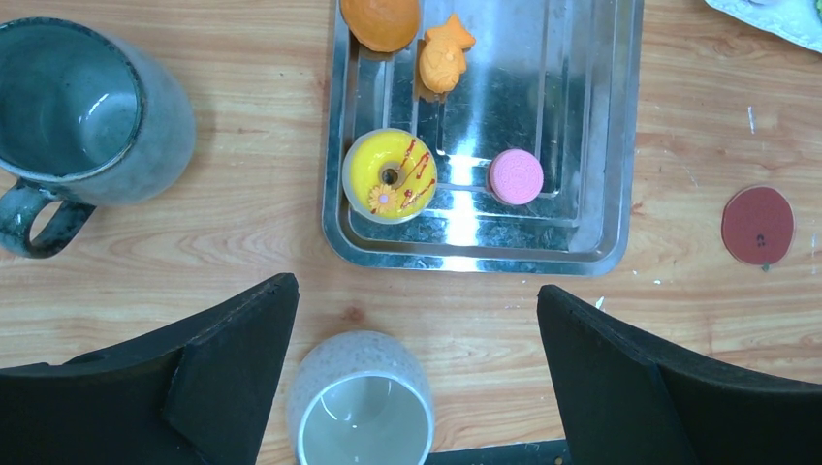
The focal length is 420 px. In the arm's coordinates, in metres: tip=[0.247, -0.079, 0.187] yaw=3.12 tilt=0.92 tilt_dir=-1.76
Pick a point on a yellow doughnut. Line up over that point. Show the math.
Yellow doughnut: at (389, 167)
Spot straight below the gripper: (369, 267)
Gap right in the image ≈ 0.010 m
Gap up in the image ≈ 0.072 m
Image right, in the arm's axes = (cos(yaw), sin(yaw)) = (cos(3.12), sin(3.12)) = (-1.000, 0.022)
Image up, in the arm's axes = (-sin(yaw), cos(yaw)) = (-0.022, -1.000)
Move = gap right × image right + gap up × image up = 0.010 × (-1.000, 0.022) + 0.072 × (-0.022, -1.000) = (-0.012, -0.072) m
New position = tip + move = (0.247, -0.079) + (-0.012, -0.072) = (0.235, -0.151) m
Distance to move = √((-0.012)² + (-0.072)²) = 0.073 m
Lined up already (within 0.02 m)? 0.073 ≥ 0.02, so no
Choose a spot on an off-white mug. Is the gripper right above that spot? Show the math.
Off-white mug: at (361, 404)
Spot straight below the gripper: (369, 267)
Gap right in the image ≈ -0.004 m
Gap up in the image ≈ -0.104 m
Image right, in the arm's axes = (cos(yaw), sin(yaw)) = (cos(3.12), sin(3.12)) = (-1.000, 0.022)
Image up, in the arm's axes = (-sin(yaw), cos(yaw)) = (-0.022, -1.000)
Move = gap right × image right + gap up × image up = -0.004 × (-1.000, 0.022) + (-0.104) × (-0.022, -1.000) = (0.006, 0.104) m
New position = tip + move = (0.247, -0.079) + (0.006, 0.104) = (0.253, 0.025) m
Distance to move = √(0.006² + 0.104²) = 0.104 m
Lined up (within 0.02 m)? 0.104 ≥ 0.02, so no
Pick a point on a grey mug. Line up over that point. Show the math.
Grey mug: at (98, 131)
Spot straight below the gripper: (369, 267)
Gap right in the image ≈ -0.183 m
Gap up in the image ≈ 0.089 m
Image right, in the arm's axes = (cos(yaw), sin(yaw)) = (cos(3.12), sin(3.12)) = (-1.000, 0.022)
Image up, in the arm's axes = (-sin(yaw), cos(yaw)) = (-0.022, -1.000)
Move = gap right × image right + gap up × image up = -0.183 × (-1.000, 0.022) + 0.089 × (-0.022, -1.000) = (0.181, -0.093) m
New position = tip + move = (0.247, -0.079) + (0.181, -0.093) = (0.428, -0.172) m
Distance to move = √(0.181² + (-0.093)²) = 0.203 m
Lined up already (within 0.02 m)? 0.203 ≥ 0.02, so no
